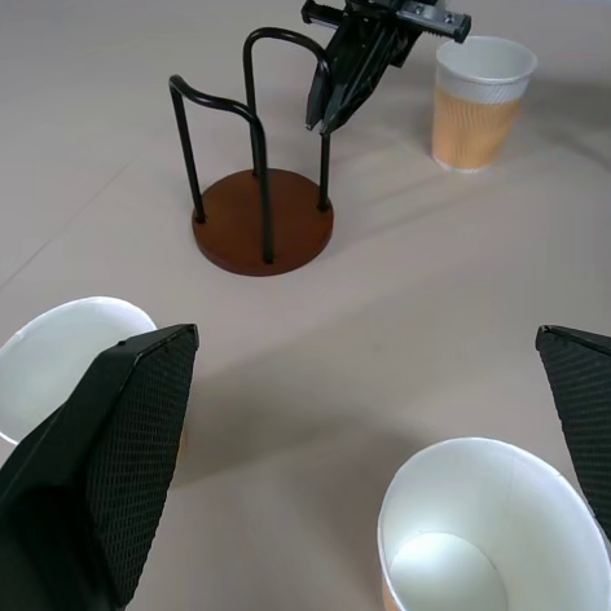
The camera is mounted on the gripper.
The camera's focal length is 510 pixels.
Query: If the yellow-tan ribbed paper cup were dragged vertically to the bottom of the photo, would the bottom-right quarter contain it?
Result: yes
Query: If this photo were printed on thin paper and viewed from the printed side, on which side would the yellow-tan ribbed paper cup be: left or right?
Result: right
